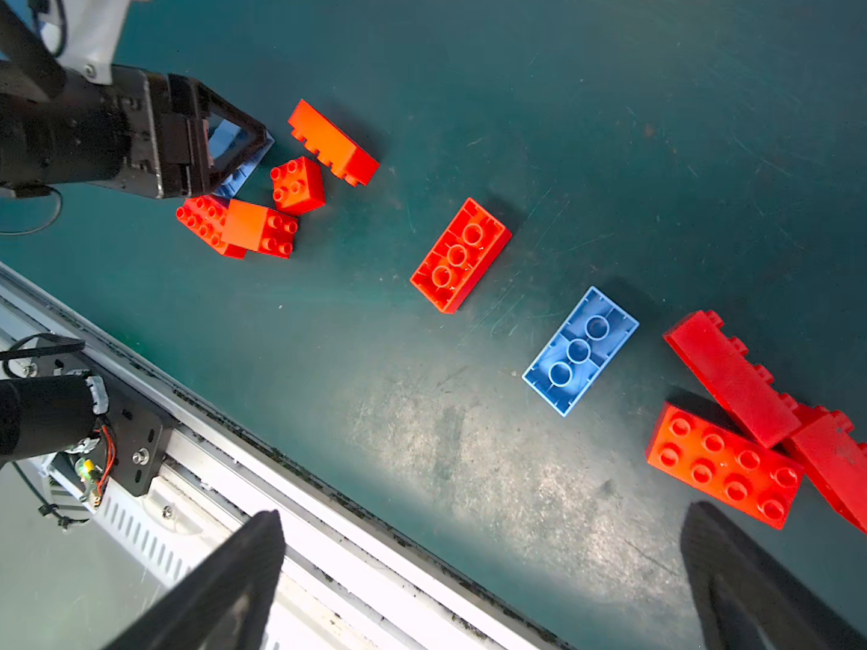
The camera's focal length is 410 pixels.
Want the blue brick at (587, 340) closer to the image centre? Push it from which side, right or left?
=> Right.
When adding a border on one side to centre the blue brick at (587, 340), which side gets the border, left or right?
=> Right.
